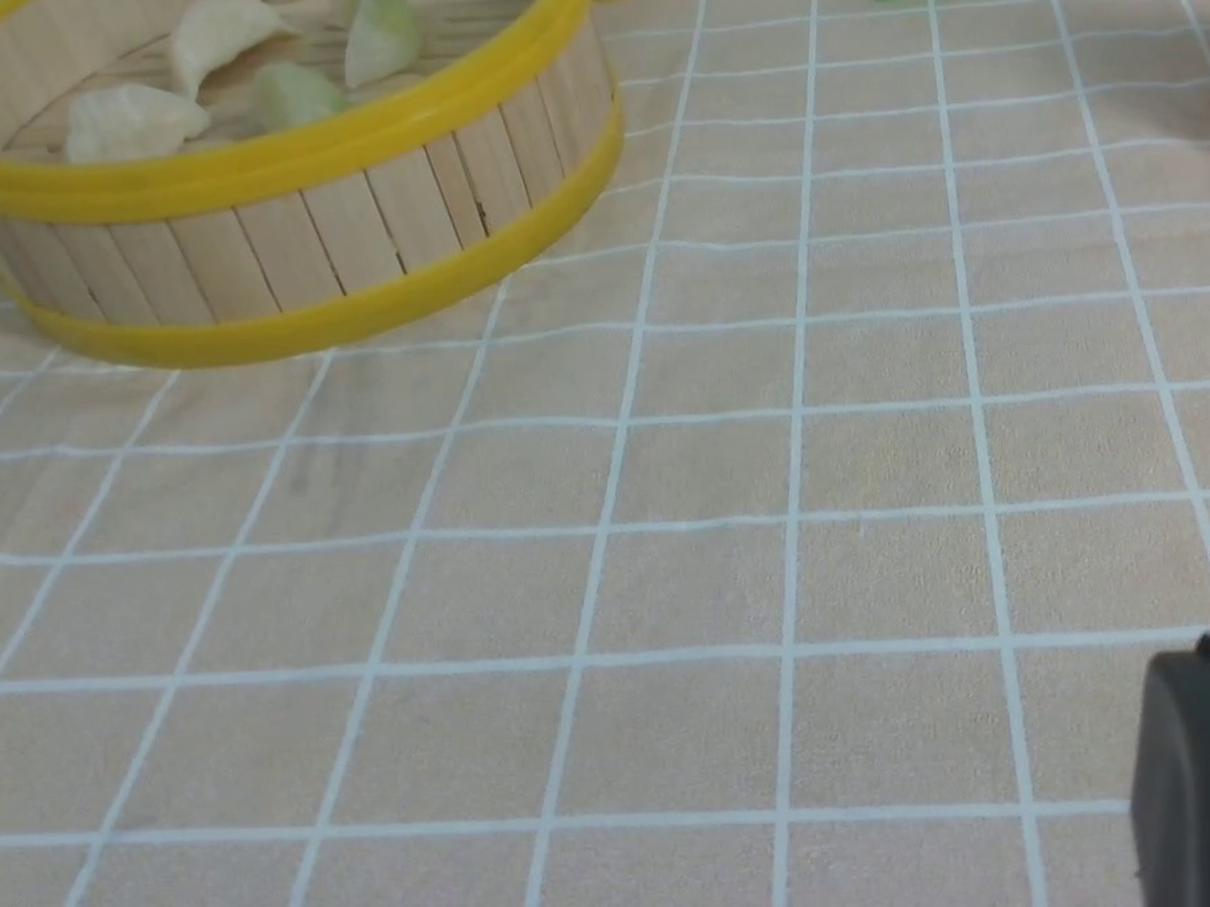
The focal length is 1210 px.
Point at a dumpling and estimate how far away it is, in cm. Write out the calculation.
Position in the image: (137, 121)
Edges: (69, 127), (208, 115)
Apparent span = sqrt((208 - 69)^2 + (127 - 115)^2) = 140 px
Actual span: about 4.5 cm
Depth = focal length * actual span / apparent span = 1210 * 4.5 / 140 = 38.9 cm
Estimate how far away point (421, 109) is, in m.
0.36
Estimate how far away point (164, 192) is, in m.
0.34
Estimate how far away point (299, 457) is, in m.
0.35
